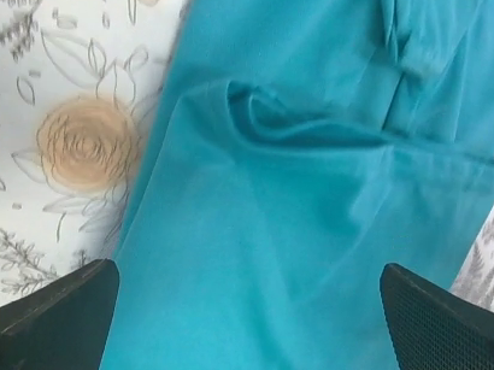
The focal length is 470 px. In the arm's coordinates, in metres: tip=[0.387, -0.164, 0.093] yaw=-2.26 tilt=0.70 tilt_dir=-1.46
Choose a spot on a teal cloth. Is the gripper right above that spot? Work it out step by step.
Teal cloth: at (353, 65)
Where the gripper would land: (166, 203)
Gap right in the image: about 0.097 m
Gap up in the image: about 0.052 m
Image right, in the arm's axes = (cos(yaw), sin(yaw)) = (cos(-2.26), sin(-2.26)) = (-0.636, -0.772)
Image up, in the arm's axes = (-sin(yaw), cos(yaw)) = (0.772, -0.636)
Move = gap right * image right + gap up * image up = 0.097 * (-0.636, -0.772) + 0.052 * (0.772, -0.636) = (-0.022, -0.108) m
New position = tip + move = (0.387, -0.164) + (-0.022, -0.108) = (0.365, -0.272) m
Distance to move = sqrt((-0.022)^2 + (-0.108)^2) = 0.110 m
Lined up (within 0.02 m)? 0.110 >= 0.02, so no
